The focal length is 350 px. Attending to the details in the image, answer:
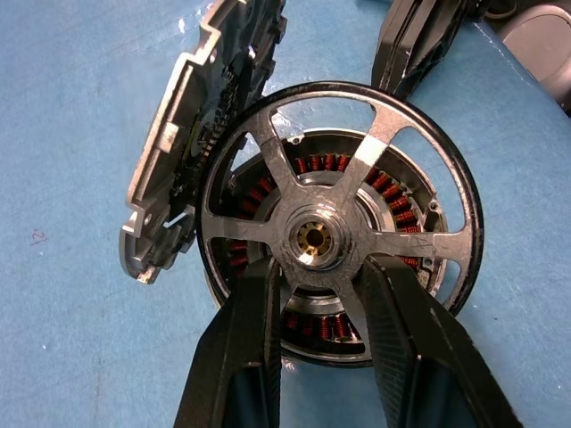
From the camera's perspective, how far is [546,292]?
141 mm

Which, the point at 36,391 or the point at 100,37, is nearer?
the point at 36,391

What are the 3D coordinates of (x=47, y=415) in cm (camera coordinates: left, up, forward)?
(11.0, -9.0, 16.0)

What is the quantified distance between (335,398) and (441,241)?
87 millimetres

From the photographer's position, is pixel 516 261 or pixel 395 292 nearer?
pixel 395 292

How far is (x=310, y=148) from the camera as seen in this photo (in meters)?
0.120

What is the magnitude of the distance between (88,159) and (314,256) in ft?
0.569

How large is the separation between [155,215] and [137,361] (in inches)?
4.20

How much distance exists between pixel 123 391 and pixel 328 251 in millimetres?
127

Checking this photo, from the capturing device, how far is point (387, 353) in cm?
7.3

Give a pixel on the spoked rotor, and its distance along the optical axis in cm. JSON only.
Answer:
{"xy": [335, 228], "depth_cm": 9.0}

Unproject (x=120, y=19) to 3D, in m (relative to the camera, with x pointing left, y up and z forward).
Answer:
(0.115, 0.139, 0.241)

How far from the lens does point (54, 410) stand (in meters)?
0.160

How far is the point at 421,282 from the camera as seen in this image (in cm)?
11.0

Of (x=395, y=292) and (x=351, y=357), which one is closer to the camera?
(x=395, y=292)

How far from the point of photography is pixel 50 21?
10.00 inches

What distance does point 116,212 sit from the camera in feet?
0.623

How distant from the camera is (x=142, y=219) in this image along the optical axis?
79 mm
